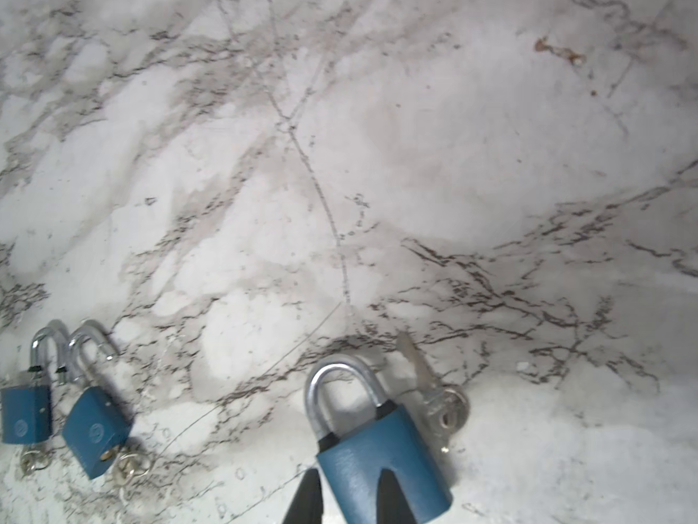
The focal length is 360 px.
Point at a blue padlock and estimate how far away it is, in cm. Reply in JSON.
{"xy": [26, 410], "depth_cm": 23.3}
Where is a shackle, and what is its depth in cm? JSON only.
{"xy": [340, 361], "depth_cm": 15.2}
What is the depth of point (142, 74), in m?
0.216
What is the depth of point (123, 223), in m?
0.220
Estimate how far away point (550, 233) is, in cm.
13.2
